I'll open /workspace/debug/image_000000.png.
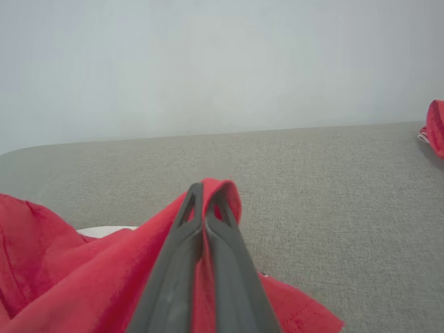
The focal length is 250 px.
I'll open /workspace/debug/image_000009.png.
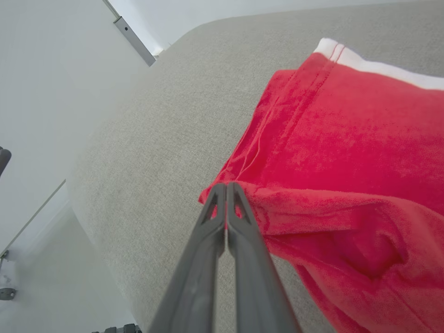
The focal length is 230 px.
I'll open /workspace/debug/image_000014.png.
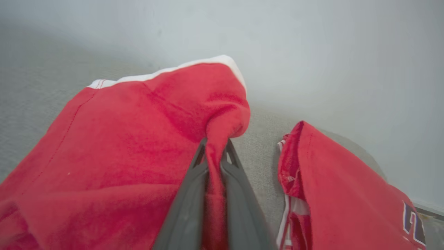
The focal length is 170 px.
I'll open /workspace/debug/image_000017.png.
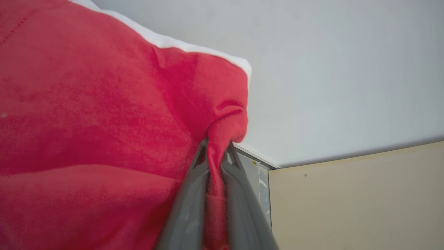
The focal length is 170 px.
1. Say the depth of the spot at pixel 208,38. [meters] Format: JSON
{"answer_m": 0.333}
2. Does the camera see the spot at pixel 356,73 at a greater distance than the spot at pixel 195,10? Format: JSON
{"answer": true}
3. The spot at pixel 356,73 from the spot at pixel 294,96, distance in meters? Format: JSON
{"answer_m": 0.136}
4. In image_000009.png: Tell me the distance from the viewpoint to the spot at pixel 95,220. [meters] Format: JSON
{"answer_m": 0.335}
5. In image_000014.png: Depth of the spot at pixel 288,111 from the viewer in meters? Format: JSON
{"answer_m": 0.431}
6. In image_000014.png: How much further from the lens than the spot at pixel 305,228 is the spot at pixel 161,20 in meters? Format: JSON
{"answer_m": 0.187}
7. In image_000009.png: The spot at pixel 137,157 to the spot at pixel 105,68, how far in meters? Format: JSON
{"answer_m": 1.002}
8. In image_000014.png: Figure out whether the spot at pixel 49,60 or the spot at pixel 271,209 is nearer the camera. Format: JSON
{"answer": "spot at pixel 271,209"}
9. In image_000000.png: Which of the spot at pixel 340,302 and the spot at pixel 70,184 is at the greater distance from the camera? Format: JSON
{"answer": "spot at pixel 70,184"}
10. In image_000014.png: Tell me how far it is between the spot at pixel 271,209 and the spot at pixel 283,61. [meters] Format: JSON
{"answer_m": 0.295}
